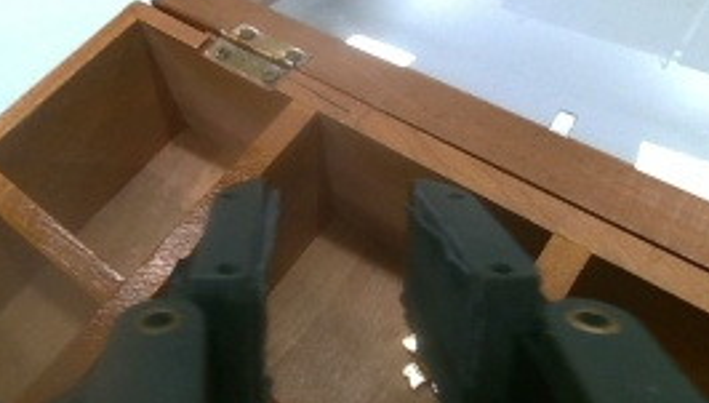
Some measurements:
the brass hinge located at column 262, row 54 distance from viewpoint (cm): 15
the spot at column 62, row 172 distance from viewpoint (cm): 16
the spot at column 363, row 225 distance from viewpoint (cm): 17
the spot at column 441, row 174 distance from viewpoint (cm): 12
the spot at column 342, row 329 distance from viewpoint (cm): 16
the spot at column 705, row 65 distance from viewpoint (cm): 20
